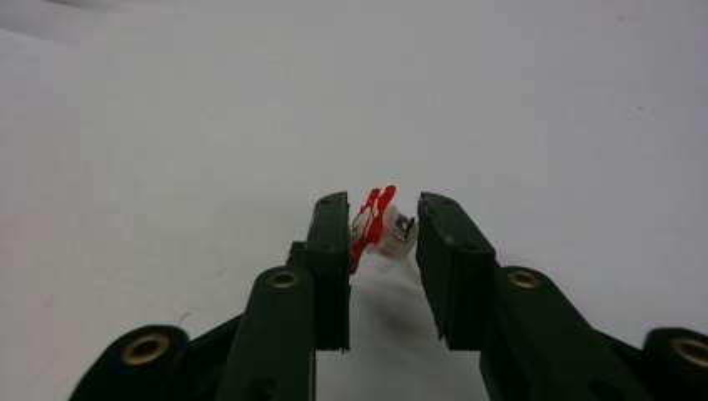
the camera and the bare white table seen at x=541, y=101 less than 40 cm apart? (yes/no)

yes

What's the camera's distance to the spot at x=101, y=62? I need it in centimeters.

22.5 cm

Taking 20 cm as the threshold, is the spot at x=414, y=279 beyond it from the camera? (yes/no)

no

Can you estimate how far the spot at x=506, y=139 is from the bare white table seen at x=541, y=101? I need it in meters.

0.038 m

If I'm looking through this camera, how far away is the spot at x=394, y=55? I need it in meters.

0.220 m

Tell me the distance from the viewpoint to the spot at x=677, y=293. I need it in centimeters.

13.0 cm

